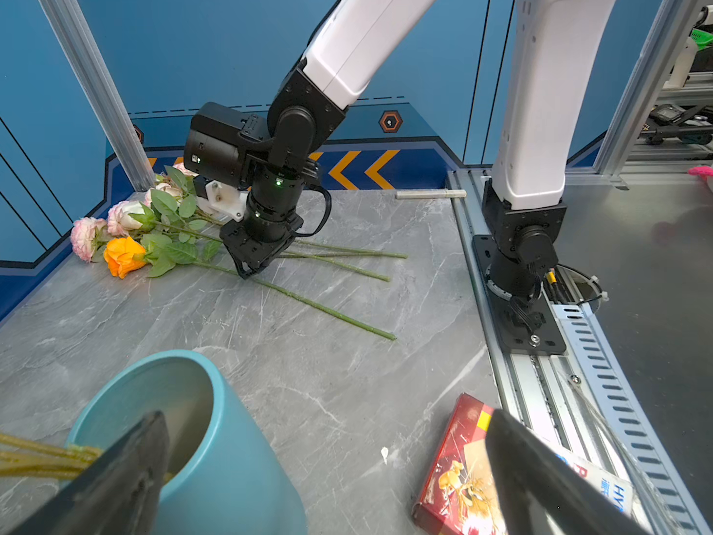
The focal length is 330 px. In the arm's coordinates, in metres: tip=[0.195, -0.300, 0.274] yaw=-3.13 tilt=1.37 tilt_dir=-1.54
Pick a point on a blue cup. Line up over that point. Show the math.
Blue cup: pixel (230, 494)
Spot straight below the gripper: below the image
Offset right in the image ≈ -0.055 m
Offset up in the image ≈ 0.012 m
Image right, in the arm's axes = (cos(yaw), sin(yaw)) = (cos(-3.13), sin(-3.13)) = (-1.000, -0.012)
Image up, in the arm's axes = (-sin(yaw), cos(yaw)) = (0.012, -1.000)
Move = offset right × image right + offset up × image up = -0.055 × (-1.000, -0.012) + 0.012 × (0.012, -1.000) = (0.055, -0.011) m
New position = tip + move = (0.195, -0.300) + (0.055, -0.011) = (0.250, -0.311) m
Distance to move = √(0.055² + (-0.011)²) = 0.056 m
Lined up before moving (within 0.02 m)? 0.056 ≥ 0.02, so no
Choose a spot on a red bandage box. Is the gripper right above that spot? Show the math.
Red bandage box: pixel (454, 510)
Spot straight below the gripper: below the image
Offset right in the image ≈ 0.076 m
Offset up in the image ≈ 0.035 m
Image right, in the arm's axes = (cos(yaw), sin(yaw)) = (cos(-3.13), sin(-3.13)) = (-1.000, -0.012)
Image up, in the arm's axes = (-sin(yaw), cos(yaw)) = (0.012, -1.000)
Move = offset right × image right + offset up × image up = 0.076 × (-1.000, -0.012) + 0.035 × (0.012, -1.000) = (-0.076, -0.036) m
New position = tip + move = (0.195, -0.300) + (-0.076, -0.036) = (0.119, -0.336) m
Distance to move = √((-0.076)² + (-0.036)²) = 0.084 m
Lined up (within 0.02 m)? 0.084 ≥ 0.02, so no
